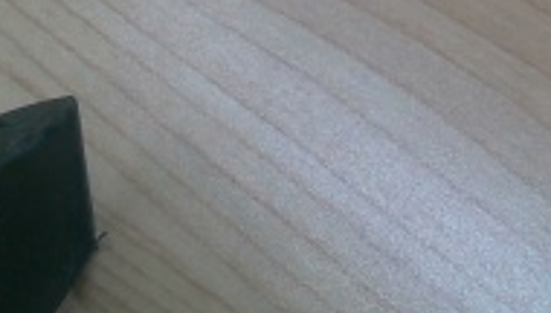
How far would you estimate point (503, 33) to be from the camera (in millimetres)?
106

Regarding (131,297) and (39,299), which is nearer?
(39,299)

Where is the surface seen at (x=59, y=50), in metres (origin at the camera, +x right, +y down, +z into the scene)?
(-0.038, -0.019, 0.114)

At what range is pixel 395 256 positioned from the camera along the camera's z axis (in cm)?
9.6

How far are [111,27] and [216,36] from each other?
1.9 cm

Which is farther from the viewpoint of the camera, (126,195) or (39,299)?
(126,195)

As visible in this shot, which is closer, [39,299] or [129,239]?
[39,299]

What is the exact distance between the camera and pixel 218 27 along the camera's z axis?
0.369ft

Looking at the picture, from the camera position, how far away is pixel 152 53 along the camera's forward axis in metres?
0.112

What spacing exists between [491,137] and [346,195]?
0.026 meters

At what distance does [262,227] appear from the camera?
0.328 feet

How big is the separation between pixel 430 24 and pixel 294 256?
0.153 feet

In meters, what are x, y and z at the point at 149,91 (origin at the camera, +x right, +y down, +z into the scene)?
(-0.021, -0.011, 0.110)

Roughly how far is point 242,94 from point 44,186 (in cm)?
4.0

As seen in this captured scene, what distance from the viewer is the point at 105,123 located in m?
0.108

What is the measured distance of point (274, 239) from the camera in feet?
0.325

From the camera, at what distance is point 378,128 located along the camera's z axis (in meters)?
0.103

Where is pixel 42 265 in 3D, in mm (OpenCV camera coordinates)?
(-26, 12, 77)

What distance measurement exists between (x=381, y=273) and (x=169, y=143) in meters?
0.040

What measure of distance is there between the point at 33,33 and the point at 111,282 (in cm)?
4.8

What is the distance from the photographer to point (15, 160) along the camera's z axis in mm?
71
